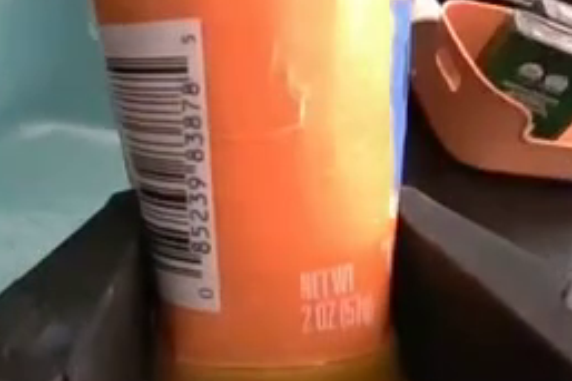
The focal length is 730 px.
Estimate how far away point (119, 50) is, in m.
0.087
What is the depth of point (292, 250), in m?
0.083
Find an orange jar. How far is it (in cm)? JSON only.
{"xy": [250, 81], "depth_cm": 8.0}
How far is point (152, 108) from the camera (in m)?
0.085
